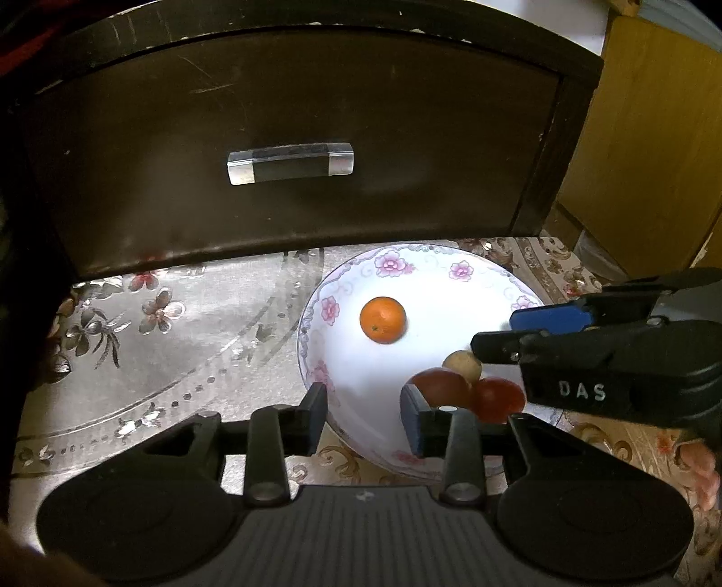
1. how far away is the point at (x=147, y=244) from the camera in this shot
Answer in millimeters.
246
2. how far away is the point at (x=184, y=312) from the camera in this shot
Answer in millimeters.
242
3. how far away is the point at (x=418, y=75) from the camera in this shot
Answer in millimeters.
193
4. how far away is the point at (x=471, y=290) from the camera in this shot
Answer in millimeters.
259
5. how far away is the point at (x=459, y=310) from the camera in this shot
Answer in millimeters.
254
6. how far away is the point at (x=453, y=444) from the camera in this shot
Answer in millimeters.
80
